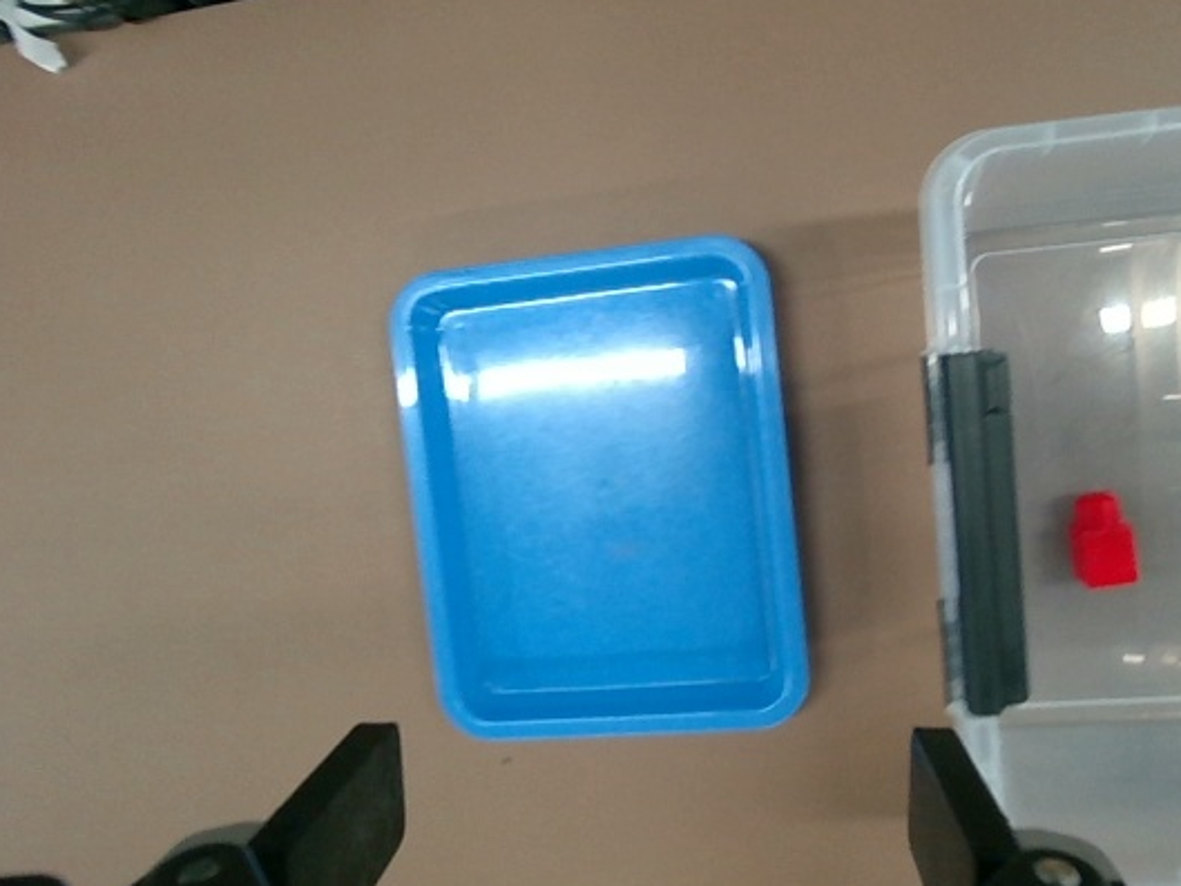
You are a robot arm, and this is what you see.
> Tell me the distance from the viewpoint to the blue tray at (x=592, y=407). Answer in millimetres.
Its depth is about 610 mm.
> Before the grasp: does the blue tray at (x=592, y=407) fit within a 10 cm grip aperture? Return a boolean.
false
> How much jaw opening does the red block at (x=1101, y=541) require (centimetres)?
About 3.7 cm, judging by the image.
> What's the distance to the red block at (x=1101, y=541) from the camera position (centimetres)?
That's 53.4 cm.
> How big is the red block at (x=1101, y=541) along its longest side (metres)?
It's 0.058 m long.
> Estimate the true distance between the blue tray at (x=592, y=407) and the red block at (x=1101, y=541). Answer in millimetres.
It's about 345 mm.
